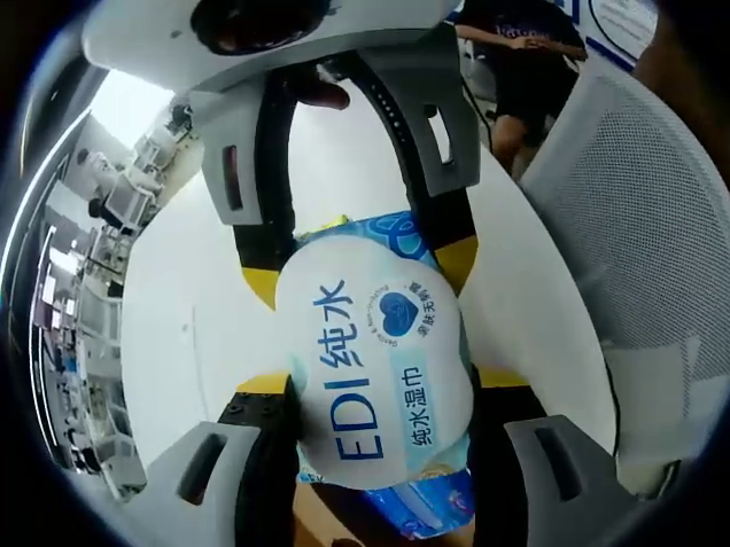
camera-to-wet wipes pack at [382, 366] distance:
3.3 inches
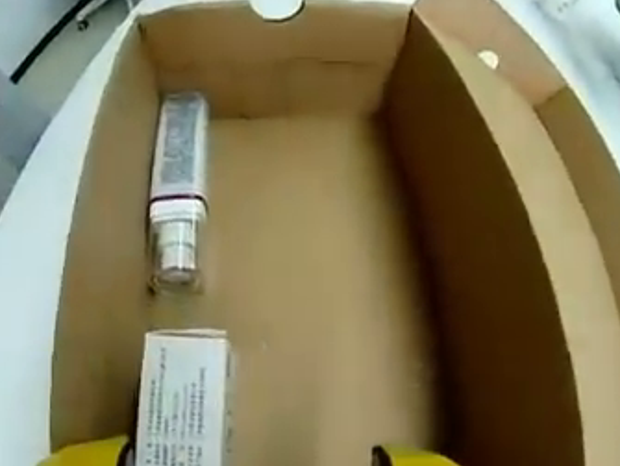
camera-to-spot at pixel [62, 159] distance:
8.7 inches
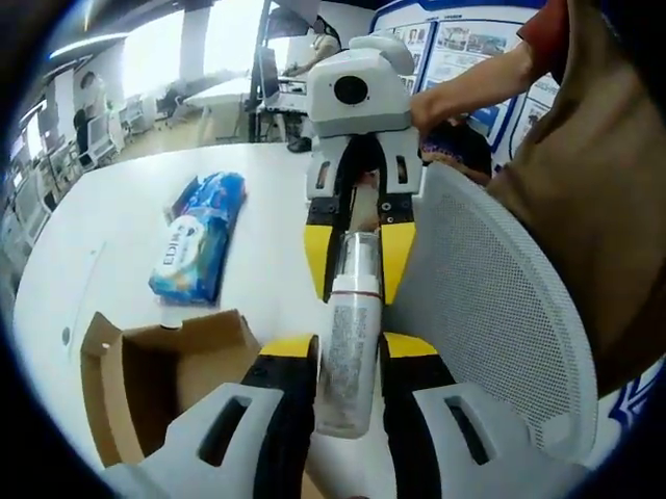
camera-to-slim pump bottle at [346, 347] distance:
3.9 inches
